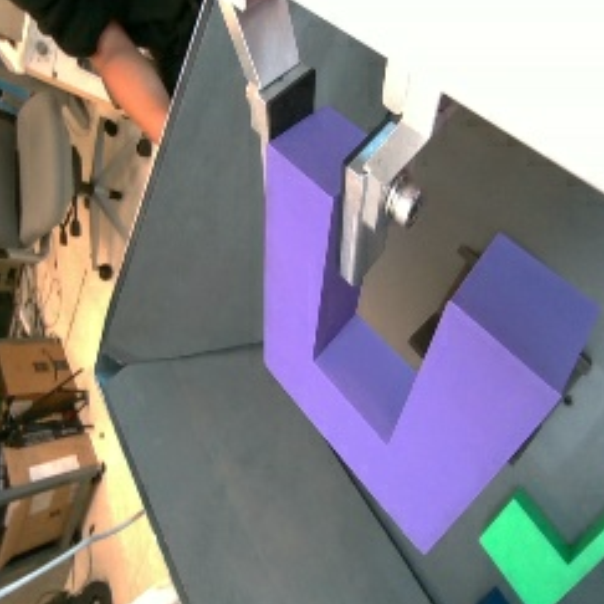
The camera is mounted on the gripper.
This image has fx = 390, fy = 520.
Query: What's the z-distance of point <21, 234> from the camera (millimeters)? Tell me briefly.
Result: The camera's distance to point <21, 234> comes out to 1530mm.
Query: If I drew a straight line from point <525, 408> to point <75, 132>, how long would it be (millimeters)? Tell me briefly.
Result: Taking depth into account, point <525, 408> and point <75, 132> are 2451mm apart.
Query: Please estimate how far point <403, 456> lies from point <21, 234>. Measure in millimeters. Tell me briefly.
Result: Between point <403, 456> and point <21, 234>, the distance is 1821mm.
